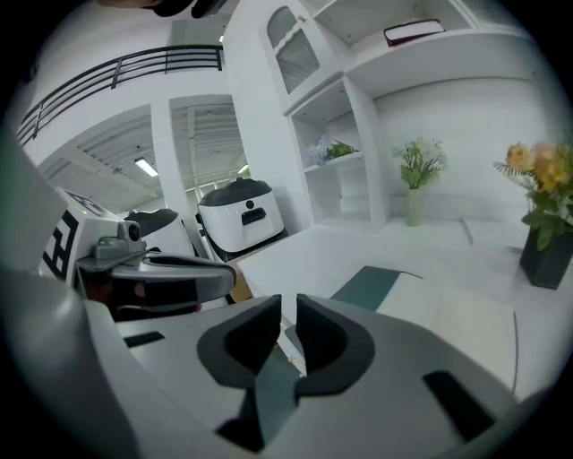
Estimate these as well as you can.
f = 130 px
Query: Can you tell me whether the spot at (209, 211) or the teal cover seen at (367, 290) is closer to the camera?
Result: the teal cover seen at (367, 290)
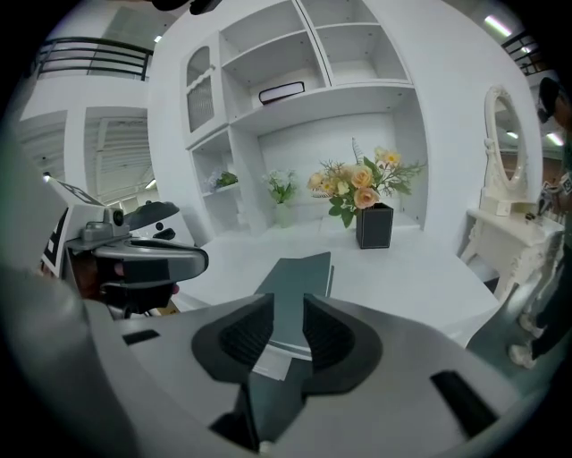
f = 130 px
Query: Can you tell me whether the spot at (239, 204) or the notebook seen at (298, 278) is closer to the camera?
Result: the notebook seen at (298, 278)
